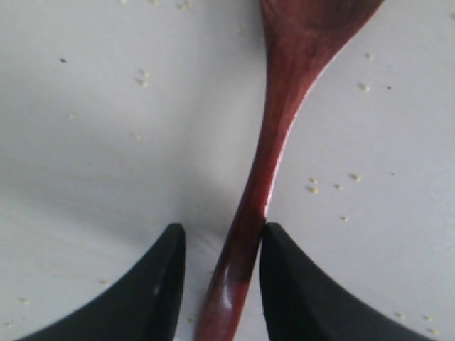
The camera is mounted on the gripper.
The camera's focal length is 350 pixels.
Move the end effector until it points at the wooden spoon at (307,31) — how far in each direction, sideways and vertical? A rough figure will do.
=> That's 2 centimetres right and 7 centimetres up.
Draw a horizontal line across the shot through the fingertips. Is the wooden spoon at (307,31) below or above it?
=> In the shot, the wooden spoon at (307,31) is above the fingertips.
